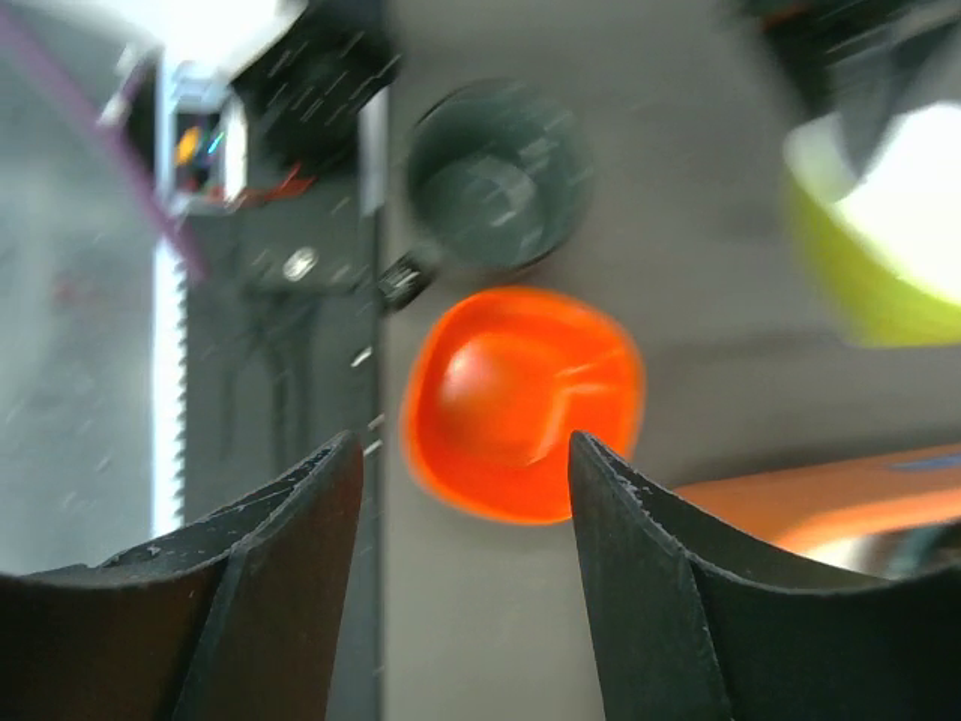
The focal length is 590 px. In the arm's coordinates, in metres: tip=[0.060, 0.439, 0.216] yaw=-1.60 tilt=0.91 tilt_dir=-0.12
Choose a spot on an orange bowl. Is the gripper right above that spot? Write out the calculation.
Orange bowl: at (521, 367)
Where the gripper would land: (429, 414)
Offset right in the image ≈ 0.057 m
Offset up in the image ≈ 0.027 m
Image right, in the arm's axes = (cos(yaw), sin(yaw)) = (cos(-1.60), sin(-1.60)) = (-0.029, -1.000)
Image up, in the arm's axes = (-sin(yaw), cos(yaw)) = (1.000, -0.029)
Move = offset right × image right + offset up × image up = 0.057 × (-0.029, -1.000) + 0.027 × (1.000, -0.029) = (0.025, -0.058) m
Goal = tip + move = (0.060, 0.439) + (0.025, -0.058) = (0.085, 0.381) m
Length of the move = √(0.025² + (-0.058)²) = 0.063 m
Lined up (within 0.02 m)? 0.063 ≥ 0.02, so no
